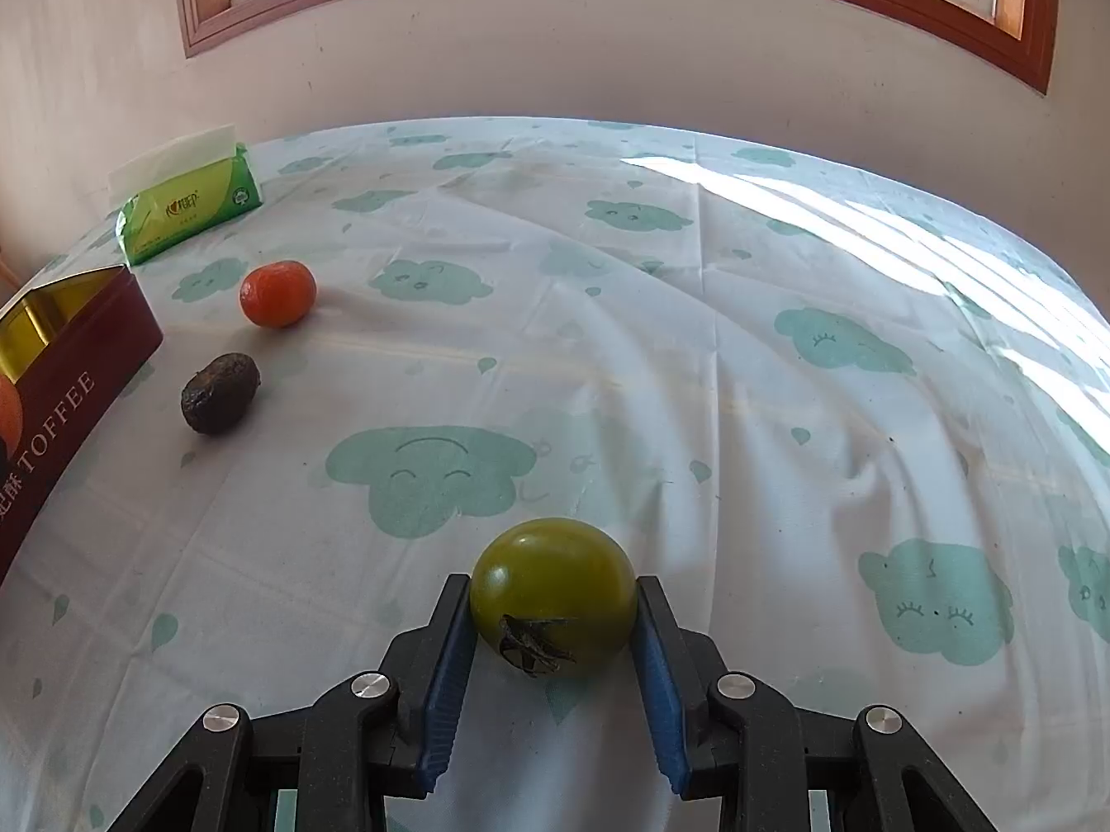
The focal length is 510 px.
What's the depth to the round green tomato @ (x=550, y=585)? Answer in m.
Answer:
0.101 metres, roughly.
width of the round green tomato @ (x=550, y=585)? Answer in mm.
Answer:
Something like 36 millimetres.
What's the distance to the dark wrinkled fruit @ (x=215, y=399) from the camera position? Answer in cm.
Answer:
It's roughly 15.8 centimetres from the lens.
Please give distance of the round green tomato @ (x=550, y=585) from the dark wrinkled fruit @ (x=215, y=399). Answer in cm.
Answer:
Approximately 14.5 centimetres.
